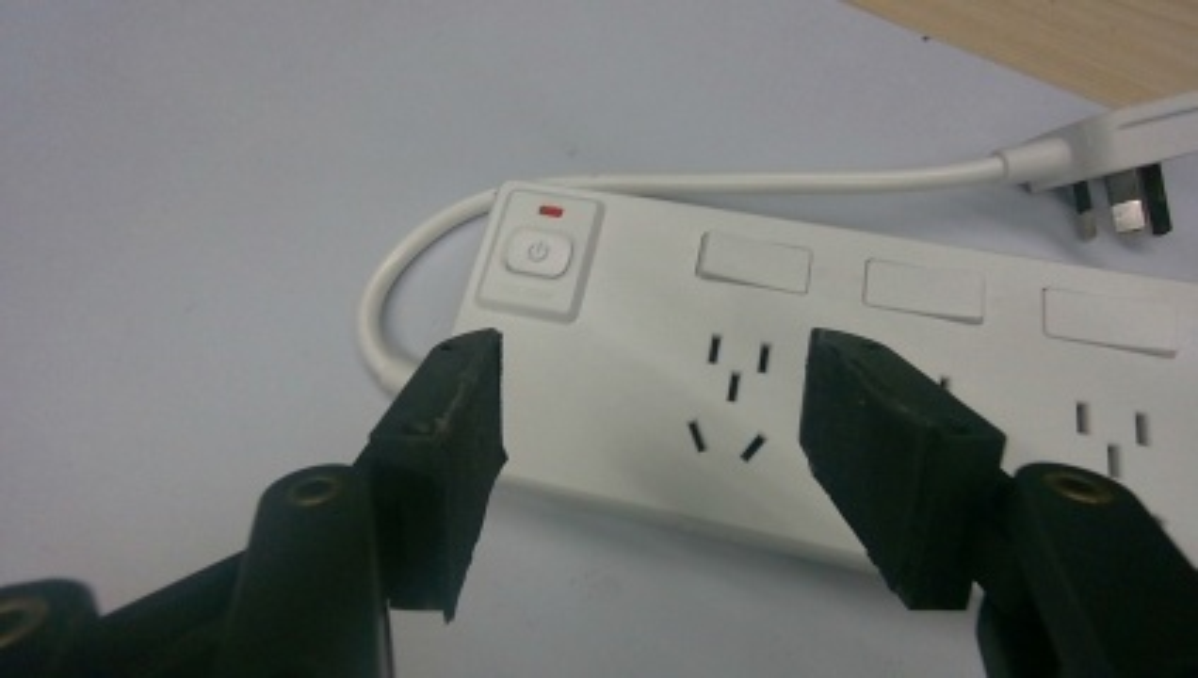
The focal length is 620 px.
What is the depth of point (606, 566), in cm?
16.5
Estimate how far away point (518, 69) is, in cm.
23.1
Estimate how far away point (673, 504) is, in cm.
14.6
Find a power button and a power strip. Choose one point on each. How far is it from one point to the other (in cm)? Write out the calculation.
Power button: at (538, 247), depth ≈ 17.1 cm
Power strip: at (654, 300), depth ≈ 16.5 cm
Offset in the image plane ≈ 3.5 cm
Depth offset = 17.1 − 16.5 = 0.6 cm
Total distance = √(offset in the image plane² + depth offset²) = √(3.5² + 0.6²) = 3.6 cm
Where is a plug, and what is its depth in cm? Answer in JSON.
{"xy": [1111, 148], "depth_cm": 16.2}
